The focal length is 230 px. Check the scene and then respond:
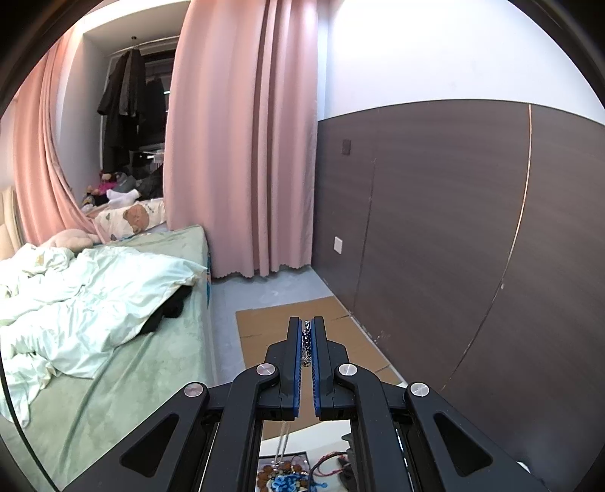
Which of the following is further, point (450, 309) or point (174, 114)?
point (174, 114)

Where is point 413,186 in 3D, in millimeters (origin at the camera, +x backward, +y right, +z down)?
(-818, 433, -307)

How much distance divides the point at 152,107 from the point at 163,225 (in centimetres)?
132.5

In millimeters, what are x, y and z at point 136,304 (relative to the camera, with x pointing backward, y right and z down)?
(-596, -537, 130)

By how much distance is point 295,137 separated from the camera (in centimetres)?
139.5

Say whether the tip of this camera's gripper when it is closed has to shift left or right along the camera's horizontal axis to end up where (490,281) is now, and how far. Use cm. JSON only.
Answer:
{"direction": "right", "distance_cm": 57.1}

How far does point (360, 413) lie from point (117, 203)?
73.69 inches

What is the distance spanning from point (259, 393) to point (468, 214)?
0.79 m

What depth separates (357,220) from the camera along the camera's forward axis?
1235 millimetres

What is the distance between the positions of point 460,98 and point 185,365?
1164mm

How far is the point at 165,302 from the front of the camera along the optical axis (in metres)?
0.65

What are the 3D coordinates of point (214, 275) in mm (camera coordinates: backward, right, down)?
(-1644, -671, 92)

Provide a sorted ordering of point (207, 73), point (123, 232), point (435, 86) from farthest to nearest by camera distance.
point (123, 232) → point (207, 73) → point (435, 86)

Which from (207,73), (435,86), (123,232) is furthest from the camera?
(123,232)

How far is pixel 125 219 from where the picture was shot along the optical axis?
127.9 cm

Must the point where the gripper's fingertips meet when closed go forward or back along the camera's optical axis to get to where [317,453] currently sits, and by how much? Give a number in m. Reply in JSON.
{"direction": "forward", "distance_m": 0.206}

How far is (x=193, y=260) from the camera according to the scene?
3.408ft

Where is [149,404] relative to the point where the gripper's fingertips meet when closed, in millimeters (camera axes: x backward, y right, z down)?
(-243, -357, 289)

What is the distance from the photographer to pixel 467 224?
2.003 ft

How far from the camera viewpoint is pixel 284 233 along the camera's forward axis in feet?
5.53

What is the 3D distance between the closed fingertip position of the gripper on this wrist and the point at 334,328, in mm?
1235

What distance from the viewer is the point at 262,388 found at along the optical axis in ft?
0.23

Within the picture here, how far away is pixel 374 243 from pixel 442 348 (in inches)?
23.58

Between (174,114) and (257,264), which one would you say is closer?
(174,114)

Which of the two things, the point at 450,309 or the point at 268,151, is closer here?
the point at 450,309

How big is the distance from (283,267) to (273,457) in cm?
167.4

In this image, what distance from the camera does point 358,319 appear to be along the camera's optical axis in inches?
52.47
